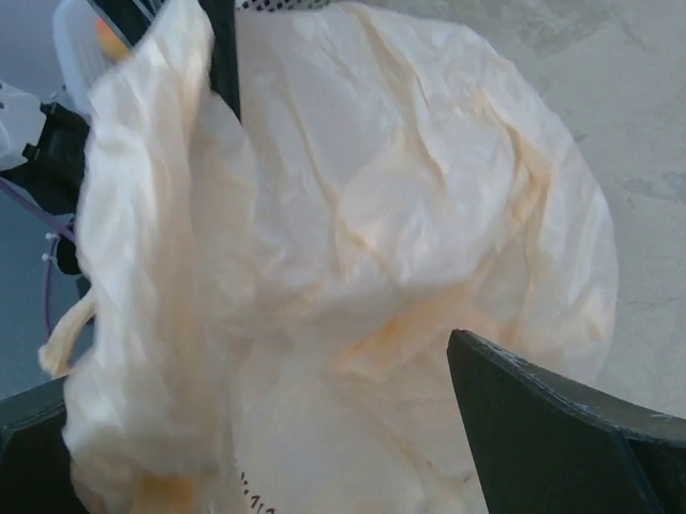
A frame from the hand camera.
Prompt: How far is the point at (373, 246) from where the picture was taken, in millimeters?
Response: Approximately 147 millimeters.

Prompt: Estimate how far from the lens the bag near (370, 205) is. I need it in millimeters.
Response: 153 millimeters.

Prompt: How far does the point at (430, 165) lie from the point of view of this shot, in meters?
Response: 0.164 meters.

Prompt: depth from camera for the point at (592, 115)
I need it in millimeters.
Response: I'd estimate 407 millimeters.

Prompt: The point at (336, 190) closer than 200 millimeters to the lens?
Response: yes

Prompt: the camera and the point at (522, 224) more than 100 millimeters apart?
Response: yes

